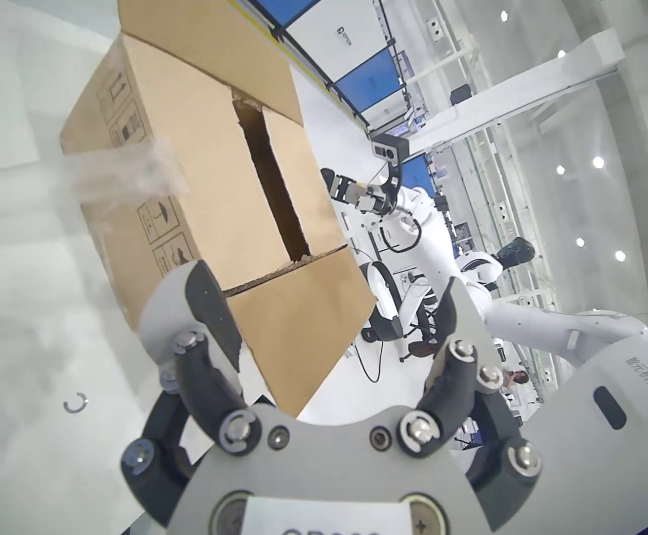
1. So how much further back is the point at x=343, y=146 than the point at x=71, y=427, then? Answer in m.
Looks like 3.48 metres.
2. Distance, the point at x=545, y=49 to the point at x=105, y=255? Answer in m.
Around 9.55 metres, point to point.
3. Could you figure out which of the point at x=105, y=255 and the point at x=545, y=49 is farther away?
My answer is the point at x=545, y=49.
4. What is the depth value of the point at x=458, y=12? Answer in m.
Roughly 5.82 metres from the viewpoint.
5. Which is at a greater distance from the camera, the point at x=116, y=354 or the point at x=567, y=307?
The point at x=567, y=307.
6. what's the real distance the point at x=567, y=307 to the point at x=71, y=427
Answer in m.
Looks like 10.23 metres.
